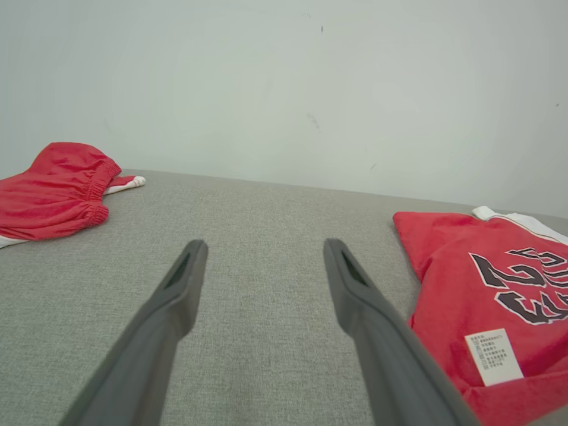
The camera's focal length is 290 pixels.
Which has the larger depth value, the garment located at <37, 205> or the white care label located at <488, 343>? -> The garment is further.
